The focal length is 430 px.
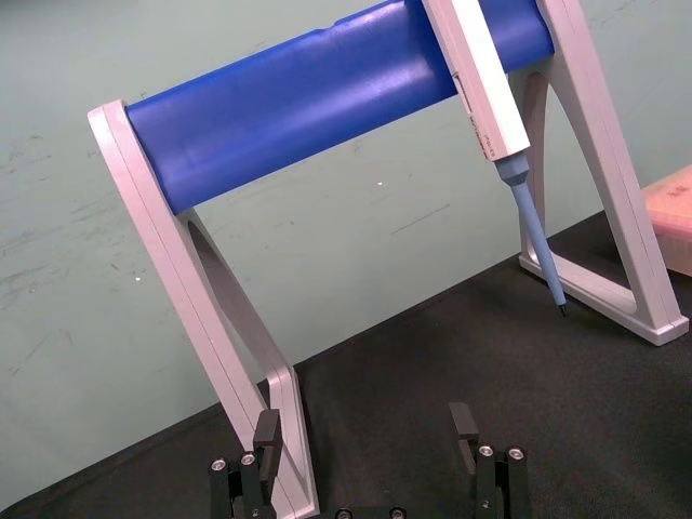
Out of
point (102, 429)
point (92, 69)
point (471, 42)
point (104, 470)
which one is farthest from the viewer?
point (102, 429)

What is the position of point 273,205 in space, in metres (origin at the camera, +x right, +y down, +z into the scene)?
(-0.116, -0.081, 0.649)

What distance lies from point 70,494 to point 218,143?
34.4cm

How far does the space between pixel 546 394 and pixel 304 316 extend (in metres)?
0.473

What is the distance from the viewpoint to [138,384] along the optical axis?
68.1cm

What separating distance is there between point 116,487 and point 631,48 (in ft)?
3.081

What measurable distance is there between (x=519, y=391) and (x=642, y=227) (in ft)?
0.437

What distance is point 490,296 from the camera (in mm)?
401

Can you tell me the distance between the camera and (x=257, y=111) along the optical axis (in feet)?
0.866

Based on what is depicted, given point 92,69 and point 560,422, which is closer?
point 560,422

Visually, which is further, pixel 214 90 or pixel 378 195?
pixel 378 195

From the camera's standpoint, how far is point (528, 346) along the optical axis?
32.4 centimetres

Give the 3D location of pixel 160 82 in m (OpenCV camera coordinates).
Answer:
(-0.261, -0.244, 0.587)

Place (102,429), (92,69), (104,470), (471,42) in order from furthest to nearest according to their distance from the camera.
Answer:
(102,429), (92,69), (104,470), (471,42)

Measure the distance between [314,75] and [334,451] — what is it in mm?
259

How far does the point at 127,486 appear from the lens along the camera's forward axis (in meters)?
0.354

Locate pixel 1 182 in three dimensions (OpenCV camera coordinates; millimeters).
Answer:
(-469, -105, 573)

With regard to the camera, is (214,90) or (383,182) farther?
(383,182)

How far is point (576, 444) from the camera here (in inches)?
9.38

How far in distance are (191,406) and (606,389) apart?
2.024 feet

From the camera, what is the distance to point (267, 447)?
0.152 m

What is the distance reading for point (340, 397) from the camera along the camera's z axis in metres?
0.364

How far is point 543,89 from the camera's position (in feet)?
1.035
